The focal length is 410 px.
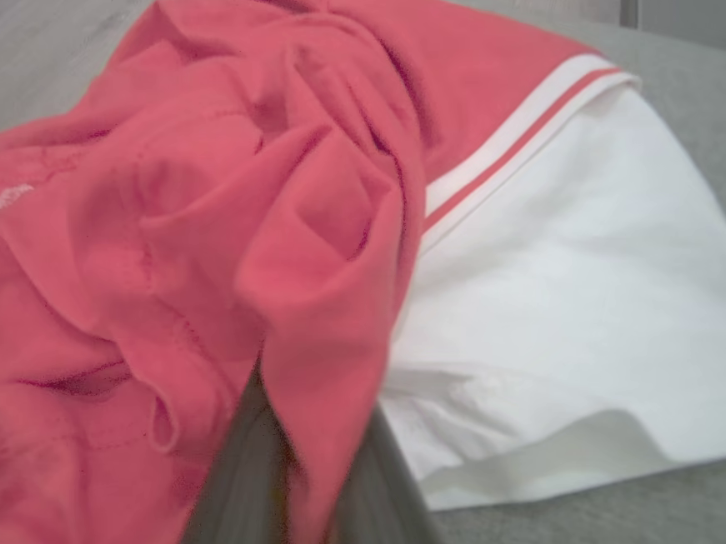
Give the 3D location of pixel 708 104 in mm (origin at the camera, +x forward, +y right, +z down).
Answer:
(168, 131, -64)

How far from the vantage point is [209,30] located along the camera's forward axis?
0.17m

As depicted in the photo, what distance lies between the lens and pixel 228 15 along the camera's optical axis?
18.1 cm

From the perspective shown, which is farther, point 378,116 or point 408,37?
point 408,37

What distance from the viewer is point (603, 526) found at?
9.4cm

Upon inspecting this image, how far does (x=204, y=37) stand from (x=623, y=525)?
215 mm

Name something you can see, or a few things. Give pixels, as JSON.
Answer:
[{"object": "garment", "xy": [172, 220]}]

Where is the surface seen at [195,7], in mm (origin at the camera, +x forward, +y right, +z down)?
(184, -79, -126)

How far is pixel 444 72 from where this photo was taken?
0.16 m

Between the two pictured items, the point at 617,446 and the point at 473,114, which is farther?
the point at 473,114

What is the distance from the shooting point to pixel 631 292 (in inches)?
4.56

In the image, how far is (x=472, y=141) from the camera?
0.14 meters

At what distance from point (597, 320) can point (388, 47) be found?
4.77 inches

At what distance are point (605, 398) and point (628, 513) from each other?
2.6 cm

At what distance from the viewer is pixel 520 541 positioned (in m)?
0.09

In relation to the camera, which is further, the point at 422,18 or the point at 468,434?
the point at 422,18

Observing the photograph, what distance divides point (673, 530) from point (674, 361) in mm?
39

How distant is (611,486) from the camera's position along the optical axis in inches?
3.86
